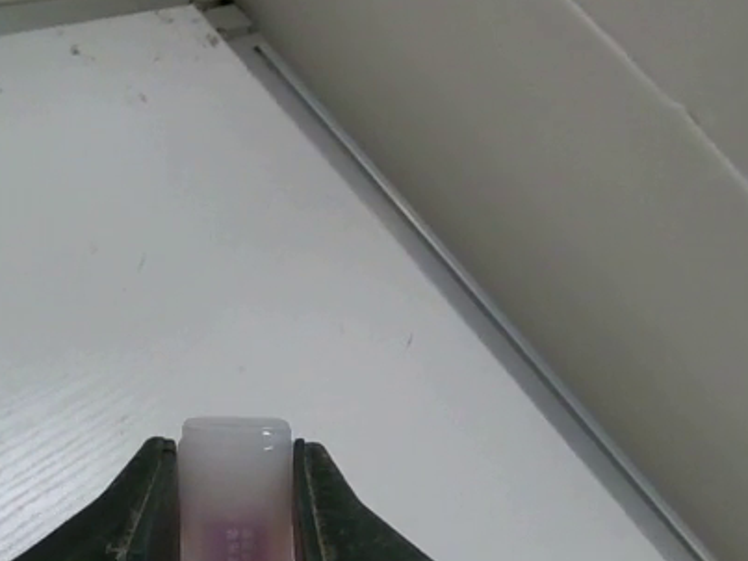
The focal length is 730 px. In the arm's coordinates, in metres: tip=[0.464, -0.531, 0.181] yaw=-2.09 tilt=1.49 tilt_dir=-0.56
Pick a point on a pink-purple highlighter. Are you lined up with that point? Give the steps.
Pink-purple highlighter: pixel (234, 459)
Going straight down, the gripper lands at: (245, 455)
Error right in the image ≈ -0.002 m
Error up in the image ≈ 0.000 m
Image right, in the arm's axes = (cos(yaw), sin(yaw)) = (cos(-2.09), sin(-2.09)) = (-0.496, -0.868)
Image up, in the arm's axes = (-sin(yaw), cos(yaw)) = (0.868, -0.496)
Move = error right × image right + error up × image up = -0.002 × (-0.496, -0.868) + 0.000 × (0.868, -0.496) = (0.001, 0.002) m
New position = tip + move = (0.464, -0.531) + (0.001, 0.002) = (0.465, -0.529) m
Length of the move = √(0.001² + 0.002²) = 0.002 m
Lined up (within 0.02 m)? 0.002 < 0.02, so yes
